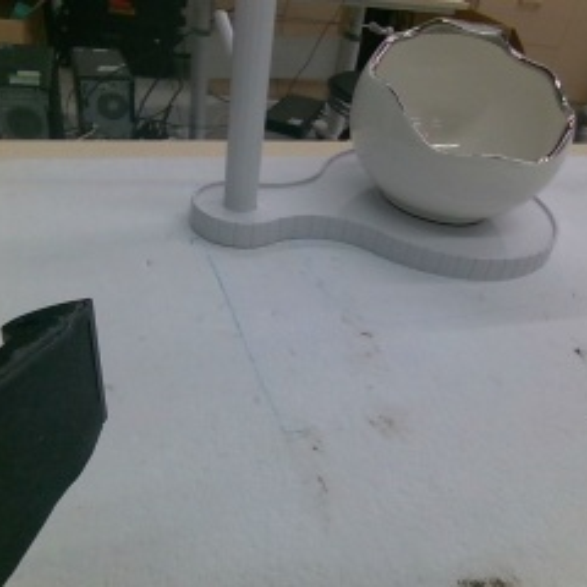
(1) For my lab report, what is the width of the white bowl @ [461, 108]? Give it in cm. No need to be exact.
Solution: It's about 13cm across.
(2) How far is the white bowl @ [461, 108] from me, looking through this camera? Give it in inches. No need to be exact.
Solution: I'd estimate 15in.
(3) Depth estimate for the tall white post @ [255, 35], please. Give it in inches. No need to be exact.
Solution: Maybe 10in.
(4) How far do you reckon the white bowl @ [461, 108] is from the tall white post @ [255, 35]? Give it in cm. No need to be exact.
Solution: Somewhere around 17cm.
